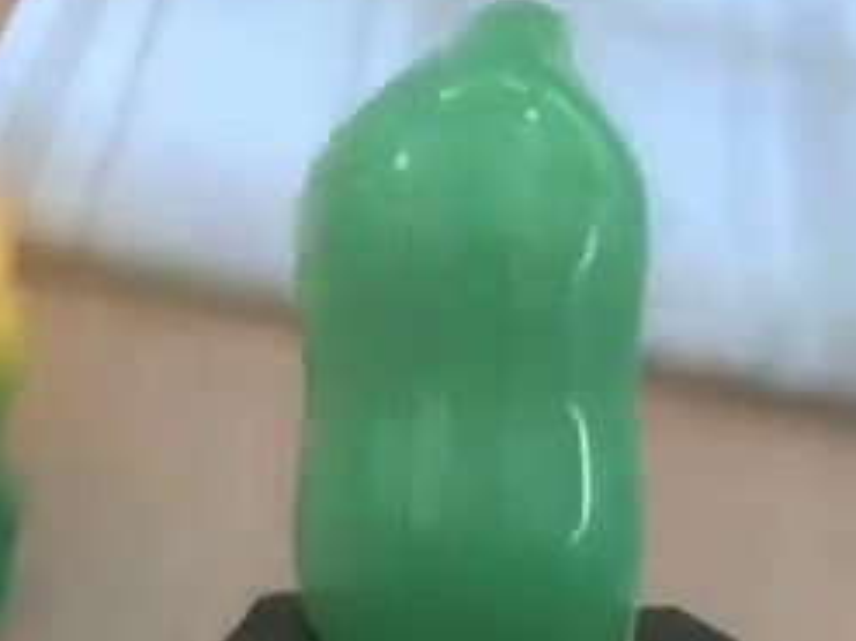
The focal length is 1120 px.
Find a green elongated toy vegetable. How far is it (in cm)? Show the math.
Position in the image: (473, 199)
Opposite edges: (299, 482), (635, 480)
Span in pixels = √((635 - 299)² + (482 - 480)²) = 336 px
Real span ≈ 2.9 cm
Distance from the camera = focal length × real span / span in pixels = 1120 × 2.9 / 336 = 9.7 cm
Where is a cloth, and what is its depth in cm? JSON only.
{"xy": [819, 5], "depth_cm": 25.0}
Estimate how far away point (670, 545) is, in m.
0.191
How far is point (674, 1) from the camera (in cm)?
24.3
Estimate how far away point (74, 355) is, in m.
0.189
